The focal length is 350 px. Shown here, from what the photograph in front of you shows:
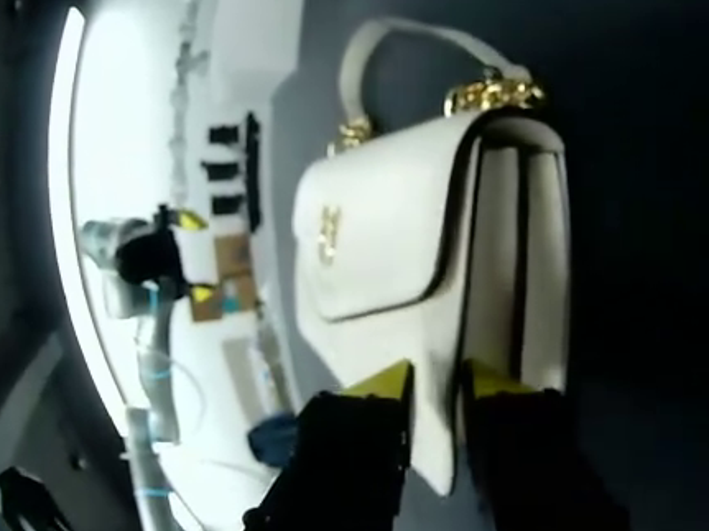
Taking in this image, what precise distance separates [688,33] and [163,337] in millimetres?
855

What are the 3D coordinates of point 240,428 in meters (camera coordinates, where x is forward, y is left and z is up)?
(3.078, 1.192, -1.598)

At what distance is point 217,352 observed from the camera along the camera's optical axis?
2.890 meters

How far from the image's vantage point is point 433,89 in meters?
0.170

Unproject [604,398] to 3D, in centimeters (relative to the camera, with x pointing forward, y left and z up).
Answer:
(9.8, -8.8, -5.3)

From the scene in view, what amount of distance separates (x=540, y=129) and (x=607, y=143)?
0.024 metres

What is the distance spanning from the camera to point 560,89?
9.8 cm

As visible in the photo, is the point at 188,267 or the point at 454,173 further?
the point at 188,267

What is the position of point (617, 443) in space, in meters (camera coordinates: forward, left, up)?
(0.092, -0.093, -0.073)

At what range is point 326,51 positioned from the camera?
342 mm

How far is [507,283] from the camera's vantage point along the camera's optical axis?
0.382 feet

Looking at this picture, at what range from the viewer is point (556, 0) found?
0.281 feet

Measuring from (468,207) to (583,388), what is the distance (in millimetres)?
85

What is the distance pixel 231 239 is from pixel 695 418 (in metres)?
2.757

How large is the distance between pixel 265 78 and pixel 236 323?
2667mm

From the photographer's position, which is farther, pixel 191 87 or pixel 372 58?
pixel 191 87

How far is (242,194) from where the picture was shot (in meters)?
2.297

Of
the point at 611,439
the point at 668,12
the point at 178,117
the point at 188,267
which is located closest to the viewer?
the point at 668,12

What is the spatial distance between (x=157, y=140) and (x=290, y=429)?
2.047 meters

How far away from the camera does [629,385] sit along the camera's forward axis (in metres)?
0.088

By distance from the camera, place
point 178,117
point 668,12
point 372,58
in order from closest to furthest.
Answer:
point 668,12, point 372,58, point 178,117

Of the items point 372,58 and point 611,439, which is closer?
point 611,439

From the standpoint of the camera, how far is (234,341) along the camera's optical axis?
2940mm
